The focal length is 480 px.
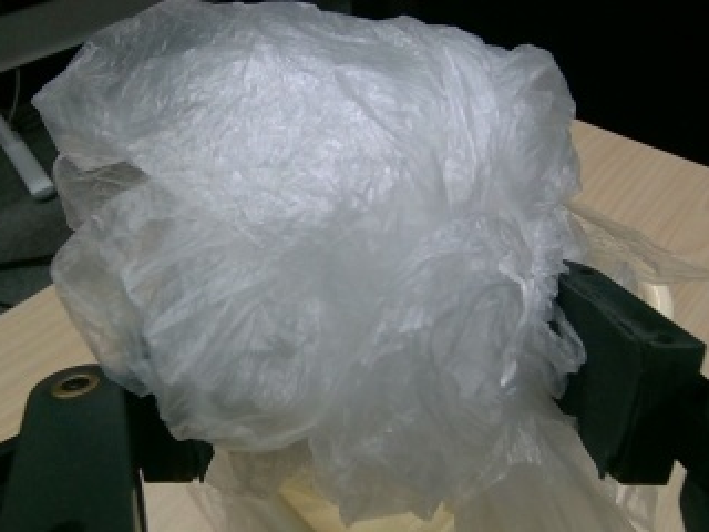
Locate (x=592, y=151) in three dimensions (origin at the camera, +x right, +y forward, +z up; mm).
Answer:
(232, 469, 111)

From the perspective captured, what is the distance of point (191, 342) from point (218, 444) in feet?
0.052

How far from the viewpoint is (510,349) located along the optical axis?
0.075 metres

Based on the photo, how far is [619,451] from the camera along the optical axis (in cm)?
7.4

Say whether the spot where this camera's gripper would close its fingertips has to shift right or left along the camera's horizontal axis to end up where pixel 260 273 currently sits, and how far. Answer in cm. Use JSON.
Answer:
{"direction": "left", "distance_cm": 2.2}

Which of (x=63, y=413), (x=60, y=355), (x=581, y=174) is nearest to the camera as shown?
(x=63, y=413)

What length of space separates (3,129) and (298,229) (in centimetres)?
190.8

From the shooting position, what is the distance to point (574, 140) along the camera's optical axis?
482 millimetres

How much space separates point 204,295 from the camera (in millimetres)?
67

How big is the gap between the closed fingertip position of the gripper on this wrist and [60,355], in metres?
0.321

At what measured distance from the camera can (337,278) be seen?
2.77 inches

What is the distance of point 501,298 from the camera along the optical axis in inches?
2.91

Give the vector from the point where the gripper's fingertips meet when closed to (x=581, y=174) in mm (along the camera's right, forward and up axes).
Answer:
(202, 334, 92)

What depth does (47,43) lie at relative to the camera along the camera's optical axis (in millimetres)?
1417

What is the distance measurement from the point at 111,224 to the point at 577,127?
20.55 inches

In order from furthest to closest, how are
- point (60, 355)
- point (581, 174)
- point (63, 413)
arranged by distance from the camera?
point (581, 174), point (60, 355), point (63, 413)

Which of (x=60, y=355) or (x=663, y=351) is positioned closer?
(x=663, y=351)

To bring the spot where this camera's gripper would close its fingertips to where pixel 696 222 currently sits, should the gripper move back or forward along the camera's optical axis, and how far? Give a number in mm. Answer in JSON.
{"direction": "forward", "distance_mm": 286}

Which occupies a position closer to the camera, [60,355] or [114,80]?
[114,80]

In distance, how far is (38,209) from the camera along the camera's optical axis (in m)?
1.436

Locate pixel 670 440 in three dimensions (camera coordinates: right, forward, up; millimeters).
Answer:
(48, 73, -26)

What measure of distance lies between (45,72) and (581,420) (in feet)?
6.921

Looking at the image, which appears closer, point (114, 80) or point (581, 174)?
point (114, 80)

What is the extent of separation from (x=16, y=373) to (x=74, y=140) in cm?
33.4

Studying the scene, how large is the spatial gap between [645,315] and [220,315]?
2.57 inches

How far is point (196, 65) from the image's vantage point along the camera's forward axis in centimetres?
7.7

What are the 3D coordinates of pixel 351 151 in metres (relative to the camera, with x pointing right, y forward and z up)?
(-0.001, 0.073, 0.017)
